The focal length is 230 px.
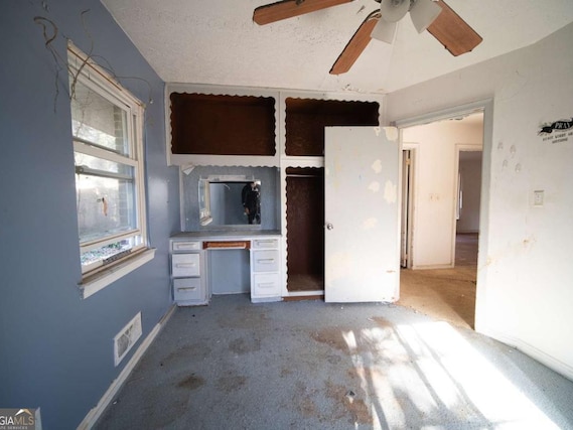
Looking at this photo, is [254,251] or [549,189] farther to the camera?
[254,251]

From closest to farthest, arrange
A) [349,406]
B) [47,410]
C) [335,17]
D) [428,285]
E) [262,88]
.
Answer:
1. [47,410]
2. [349,406]
3. [335,17]
4. [262,88]
5. [428,285]

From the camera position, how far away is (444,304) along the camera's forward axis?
8.34ft

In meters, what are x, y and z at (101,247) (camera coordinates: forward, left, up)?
(1.46, 1.12, -0.20)

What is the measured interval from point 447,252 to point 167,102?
4.43 metres

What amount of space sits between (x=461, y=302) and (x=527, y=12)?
2.58m

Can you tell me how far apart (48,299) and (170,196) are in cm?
167

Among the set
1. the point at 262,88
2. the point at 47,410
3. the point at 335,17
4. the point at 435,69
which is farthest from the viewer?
the point at 262,88

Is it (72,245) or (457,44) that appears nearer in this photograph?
(72,245)

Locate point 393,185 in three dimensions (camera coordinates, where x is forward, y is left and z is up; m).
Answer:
(2.50, -1.17, 0.32)

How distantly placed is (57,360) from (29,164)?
0.84 metres

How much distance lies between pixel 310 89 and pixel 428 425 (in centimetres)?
289

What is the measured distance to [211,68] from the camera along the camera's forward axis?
7.23ft

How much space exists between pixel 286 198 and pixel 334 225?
29.5 inches

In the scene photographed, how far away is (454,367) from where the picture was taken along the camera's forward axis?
5.33 feet

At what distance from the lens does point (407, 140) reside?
362 centimetres

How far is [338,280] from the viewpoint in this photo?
2593 mm

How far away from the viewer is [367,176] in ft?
8.20

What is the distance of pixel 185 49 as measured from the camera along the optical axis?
193cm

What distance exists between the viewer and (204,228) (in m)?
2.94

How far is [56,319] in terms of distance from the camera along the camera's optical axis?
1.05 metres

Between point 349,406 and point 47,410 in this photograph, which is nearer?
point 47,410

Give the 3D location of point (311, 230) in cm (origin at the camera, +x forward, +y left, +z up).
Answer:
(326, -36, -21)
